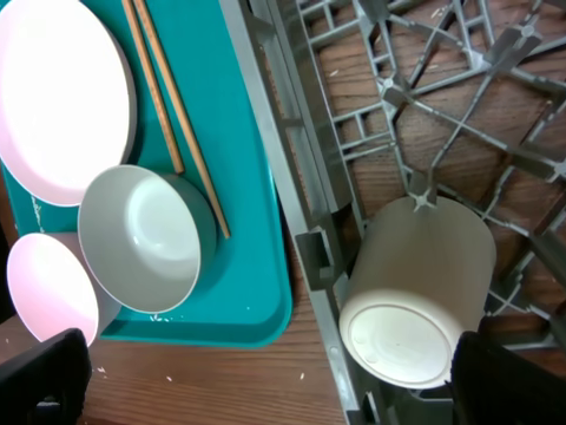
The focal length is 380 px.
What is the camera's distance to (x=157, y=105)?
1.011 ft

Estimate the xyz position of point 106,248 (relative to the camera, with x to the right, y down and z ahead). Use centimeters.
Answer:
(-15.4, 3.1, 32.8)

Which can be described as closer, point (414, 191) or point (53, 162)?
point (414, 191)

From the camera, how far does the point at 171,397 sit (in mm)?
387

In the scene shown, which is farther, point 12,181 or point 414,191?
point 12,181

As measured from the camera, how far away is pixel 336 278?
0.666ft

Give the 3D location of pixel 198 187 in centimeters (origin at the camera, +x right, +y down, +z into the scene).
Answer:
(-7.0, -2.1, 31.5)

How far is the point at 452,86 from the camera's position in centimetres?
23.4

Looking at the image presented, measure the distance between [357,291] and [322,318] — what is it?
0.025 meters

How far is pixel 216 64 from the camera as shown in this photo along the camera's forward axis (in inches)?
11.43

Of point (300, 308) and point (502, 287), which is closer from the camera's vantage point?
point (502, 287)

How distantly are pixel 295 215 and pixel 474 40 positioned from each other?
15.0 cm

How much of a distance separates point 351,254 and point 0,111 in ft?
1.208

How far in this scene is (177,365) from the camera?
375mm

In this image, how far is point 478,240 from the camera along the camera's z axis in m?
0.201

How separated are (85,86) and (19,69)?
81 mm

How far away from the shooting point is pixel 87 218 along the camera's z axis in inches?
12.38

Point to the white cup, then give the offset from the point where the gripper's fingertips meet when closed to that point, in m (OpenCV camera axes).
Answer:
(413, 313), offset (0.058, 0.007, 0.065)
